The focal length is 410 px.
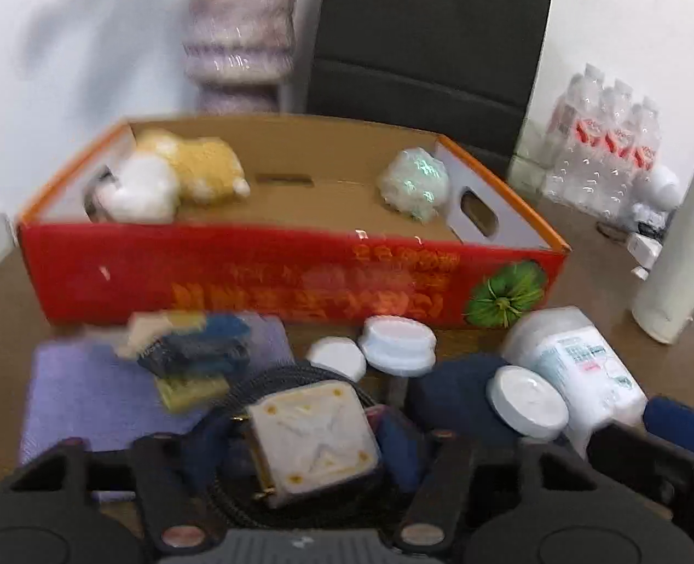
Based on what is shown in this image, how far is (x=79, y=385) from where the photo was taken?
6.46 inches

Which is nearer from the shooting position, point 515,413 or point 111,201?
point 515,413

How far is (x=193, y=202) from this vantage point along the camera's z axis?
1.070ft

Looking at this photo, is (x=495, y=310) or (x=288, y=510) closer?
(x=288, y=510)

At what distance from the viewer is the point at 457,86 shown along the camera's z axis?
1.329ft

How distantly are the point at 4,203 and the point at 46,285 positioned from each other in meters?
0.64

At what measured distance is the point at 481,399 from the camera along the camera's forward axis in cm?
17.4

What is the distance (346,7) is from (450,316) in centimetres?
33.4

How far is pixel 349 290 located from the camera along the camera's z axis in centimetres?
21.8

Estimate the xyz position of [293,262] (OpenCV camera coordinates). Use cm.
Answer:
(-2.6, -1.0, 20.1)

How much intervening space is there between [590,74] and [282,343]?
55.9 cm

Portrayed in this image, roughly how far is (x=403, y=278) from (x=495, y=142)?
305 millimetres

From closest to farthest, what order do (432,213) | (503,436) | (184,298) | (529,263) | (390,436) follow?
(390,436) < (503,436) < (184,298) < (529,263) < (432,213)

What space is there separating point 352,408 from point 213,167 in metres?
0.26

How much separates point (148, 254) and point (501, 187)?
25.9cm

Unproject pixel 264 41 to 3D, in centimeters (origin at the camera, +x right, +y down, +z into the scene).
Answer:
(-8.0, -25.4, 37.0)

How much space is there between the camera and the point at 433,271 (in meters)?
0.22

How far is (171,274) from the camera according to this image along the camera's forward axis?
0.19 meters

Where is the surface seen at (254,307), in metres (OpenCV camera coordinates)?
(-0.049, 0.013, 0.215)

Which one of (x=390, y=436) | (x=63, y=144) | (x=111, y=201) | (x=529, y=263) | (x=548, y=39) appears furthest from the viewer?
(x=63, y=144)

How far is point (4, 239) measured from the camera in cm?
60.2

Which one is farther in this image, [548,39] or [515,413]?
[548,39]

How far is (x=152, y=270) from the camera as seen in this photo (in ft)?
0.62
